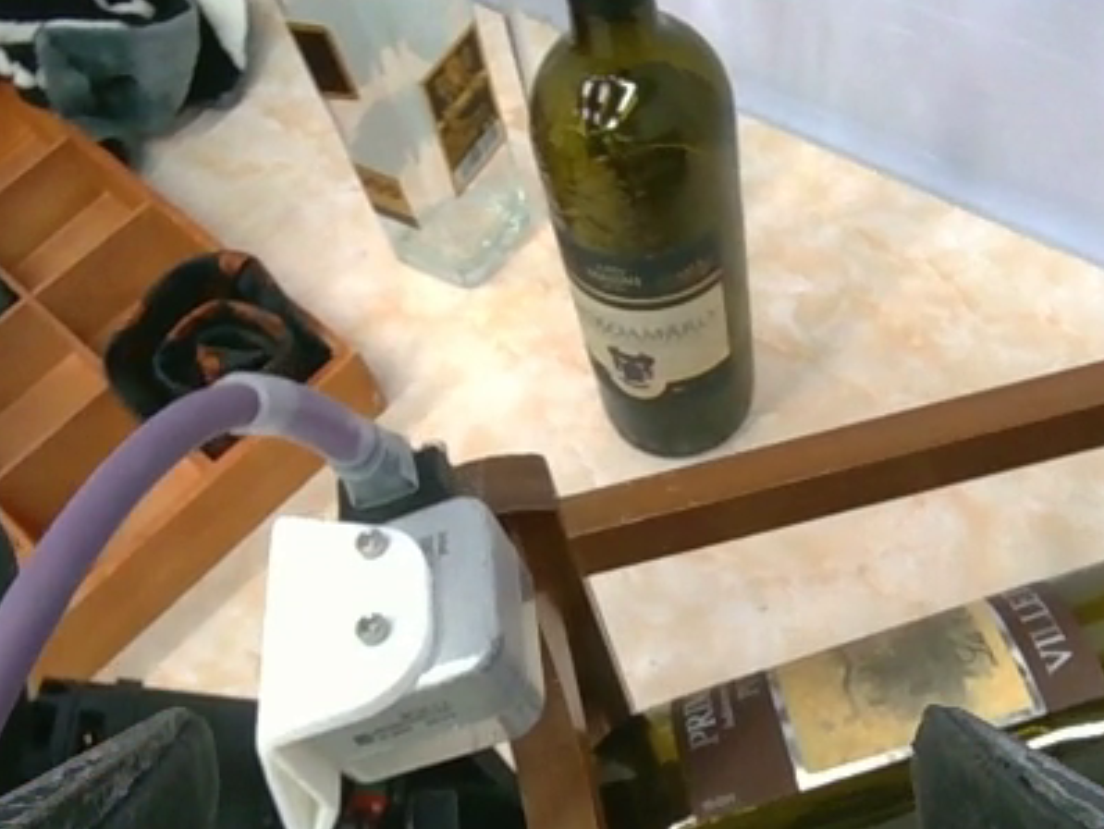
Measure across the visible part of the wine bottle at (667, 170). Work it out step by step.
Actual span ≈ 7.1 cm
Edges: (542, 180), (736, 165)
Span in pixels = √((736 − 542)² + (180 − 165)²) = 195 px
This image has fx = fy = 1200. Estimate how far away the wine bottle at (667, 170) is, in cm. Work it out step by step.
Distance from the camera = focal length × actual span / span in pixels = 1200 × 7.1 / 195 = 43.7 cm
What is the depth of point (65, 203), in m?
0.699
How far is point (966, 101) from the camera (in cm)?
59.2
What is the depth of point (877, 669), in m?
0.316
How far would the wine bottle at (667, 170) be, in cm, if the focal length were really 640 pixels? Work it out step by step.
Distance from the camera = focal length × actual span / span in pixels = 640 × 7.1 / 195 = 23.3 cm
